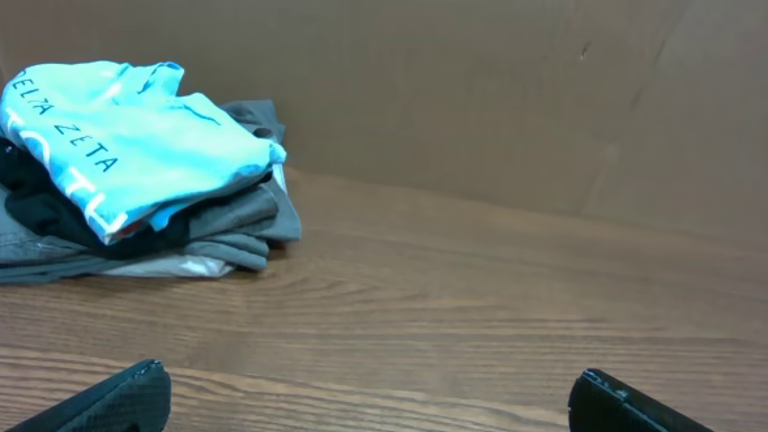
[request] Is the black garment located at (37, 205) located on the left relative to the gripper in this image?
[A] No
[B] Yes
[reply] B
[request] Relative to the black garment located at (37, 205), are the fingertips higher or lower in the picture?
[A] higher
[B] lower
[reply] B
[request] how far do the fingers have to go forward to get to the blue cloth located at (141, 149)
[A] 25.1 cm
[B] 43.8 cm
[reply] A
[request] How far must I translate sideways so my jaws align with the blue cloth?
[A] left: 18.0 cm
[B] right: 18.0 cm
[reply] A
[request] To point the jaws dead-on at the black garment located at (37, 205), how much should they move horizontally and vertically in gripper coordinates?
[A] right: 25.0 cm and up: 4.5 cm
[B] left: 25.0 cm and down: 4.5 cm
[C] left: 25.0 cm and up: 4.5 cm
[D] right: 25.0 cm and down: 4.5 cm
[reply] B
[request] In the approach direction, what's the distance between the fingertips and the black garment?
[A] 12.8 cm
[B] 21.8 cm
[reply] B
